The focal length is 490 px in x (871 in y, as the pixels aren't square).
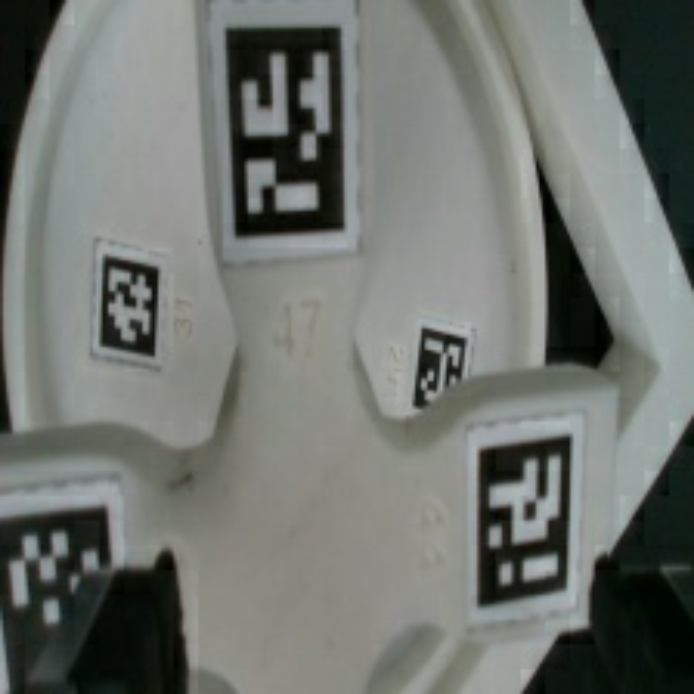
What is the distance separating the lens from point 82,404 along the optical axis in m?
0.191

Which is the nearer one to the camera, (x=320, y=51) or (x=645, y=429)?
(x=320, y=51)

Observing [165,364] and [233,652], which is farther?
[165,364]

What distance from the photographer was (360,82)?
0.090 m

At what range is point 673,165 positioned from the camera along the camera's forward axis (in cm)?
21.7

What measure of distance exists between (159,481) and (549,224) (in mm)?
180

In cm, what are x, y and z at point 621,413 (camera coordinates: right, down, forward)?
(11.2, 1.7, 20.5)

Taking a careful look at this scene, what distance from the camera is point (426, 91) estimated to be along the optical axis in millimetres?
197

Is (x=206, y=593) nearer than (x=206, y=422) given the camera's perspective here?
Yes

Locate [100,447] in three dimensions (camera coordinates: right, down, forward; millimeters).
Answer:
(-43, 10, 84)

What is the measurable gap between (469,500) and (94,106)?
15.6 centimetres

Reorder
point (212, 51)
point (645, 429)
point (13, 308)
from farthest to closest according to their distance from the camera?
point (645, 429), point (13, 308), point (212, 51)

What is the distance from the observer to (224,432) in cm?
9.4

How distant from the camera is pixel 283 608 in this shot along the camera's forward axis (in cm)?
9.8

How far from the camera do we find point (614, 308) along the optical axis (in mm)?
210

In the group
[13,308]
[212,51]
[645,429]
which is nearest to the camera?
[212,51]

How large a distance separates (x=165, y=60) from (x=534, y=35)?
134mm

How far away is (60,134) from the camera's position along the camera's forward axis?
6.96 inches

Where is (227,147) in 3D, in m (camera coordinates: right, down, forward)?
(-0.023, -0.020, 0.090)

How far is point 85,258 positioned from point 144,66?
0.046m

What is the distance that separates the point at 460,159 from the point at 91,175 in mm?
143

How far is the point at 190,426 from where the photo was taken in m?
0.199

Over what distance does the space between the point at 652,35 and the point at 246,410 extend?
0.204 m
